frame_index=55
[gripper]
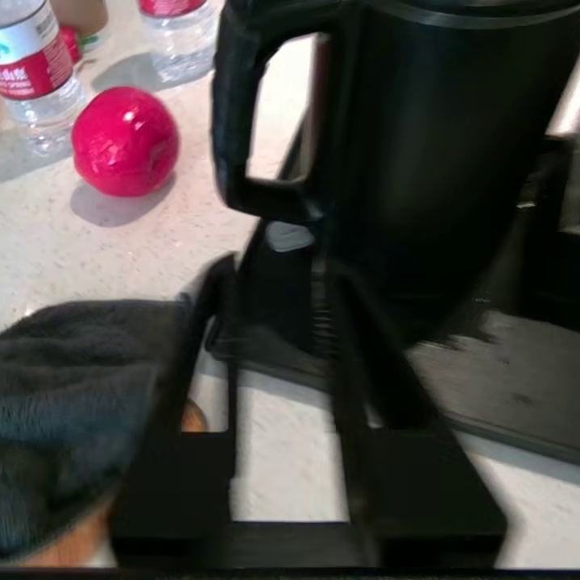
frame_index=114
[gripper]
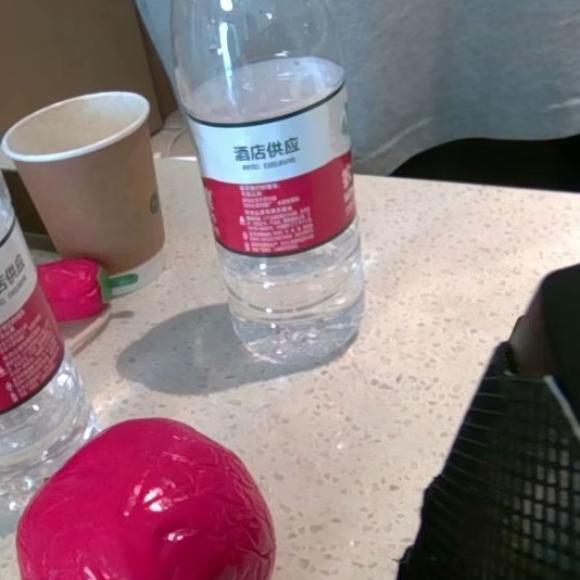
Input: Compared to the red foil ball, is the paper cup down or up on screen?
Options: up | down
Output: up
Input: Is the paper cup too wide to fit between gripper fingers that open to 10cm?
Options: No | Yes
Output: No
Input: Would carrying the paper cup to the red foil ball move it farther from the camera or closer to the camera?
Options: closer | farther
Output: closer
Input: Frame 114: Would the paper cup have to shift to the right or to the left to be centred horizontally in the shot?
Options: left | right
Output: right
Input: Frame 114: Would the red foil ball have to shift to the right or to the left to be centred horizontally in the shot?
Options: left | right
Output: right
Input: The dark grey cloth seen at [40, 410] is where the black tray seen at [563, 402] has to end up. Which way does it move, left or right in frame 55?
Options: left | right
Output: left
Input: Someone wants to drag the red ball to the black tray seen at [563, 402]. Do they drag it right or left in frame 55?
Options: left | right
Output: right
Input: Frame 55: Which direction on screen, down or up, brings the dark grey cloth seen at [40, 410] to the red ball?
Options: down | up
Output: up
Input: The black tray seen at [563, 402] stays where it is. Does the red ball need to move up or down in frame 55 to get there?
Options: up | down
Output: down
